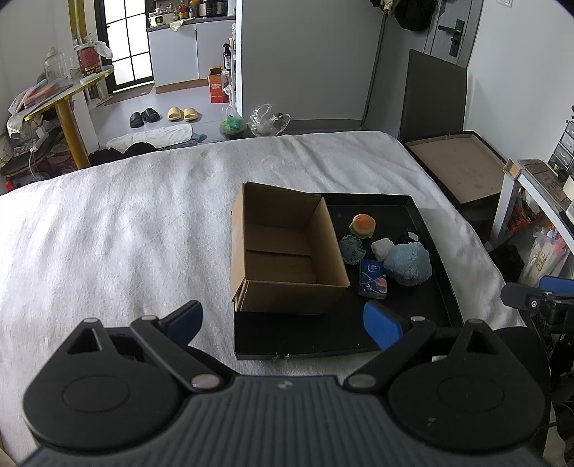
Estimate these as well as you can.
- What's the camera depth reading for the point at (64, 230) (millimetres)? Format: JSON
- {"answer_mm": 484}
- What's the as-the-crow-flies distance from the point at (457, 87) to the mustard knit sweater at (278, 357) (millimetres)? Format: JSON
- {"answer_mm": null}
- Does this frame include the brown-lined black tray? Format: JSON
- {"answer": true}
